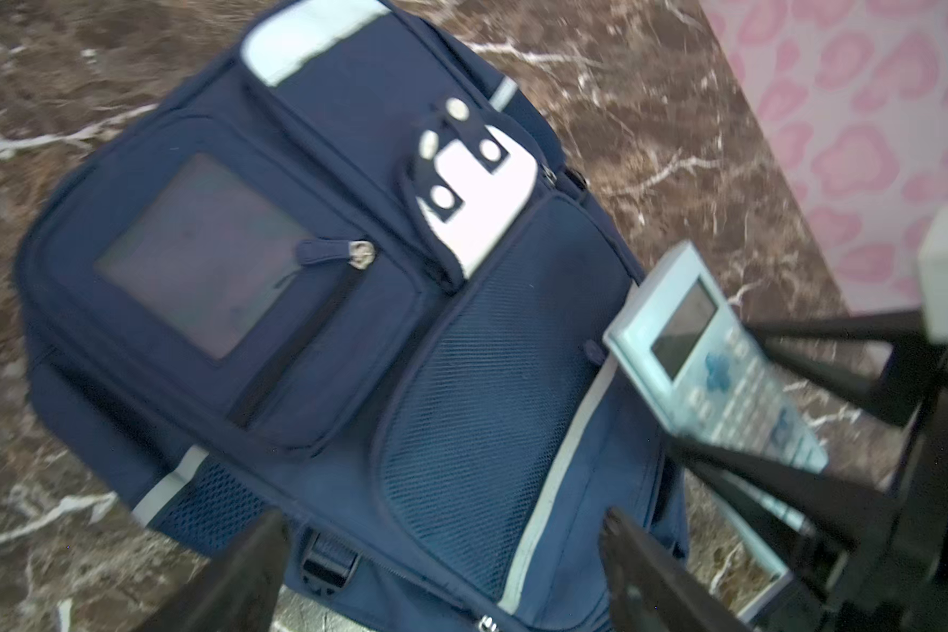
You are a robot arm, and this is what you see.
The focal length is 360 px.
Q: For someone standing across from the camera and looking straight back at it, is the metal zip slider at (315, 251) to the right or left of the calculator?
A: right
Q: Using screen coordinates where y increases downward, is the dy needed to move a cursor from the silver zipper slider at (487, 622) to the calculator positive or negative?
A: negative
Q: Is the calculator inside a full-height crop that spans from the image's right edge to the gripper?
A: yes
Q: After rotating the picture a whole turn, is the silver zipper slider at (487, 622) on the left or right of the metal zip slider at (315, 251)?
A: right
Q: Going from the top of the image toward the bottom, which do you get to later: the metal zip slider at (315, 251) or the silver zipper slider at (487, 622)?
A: the silver zipper slider
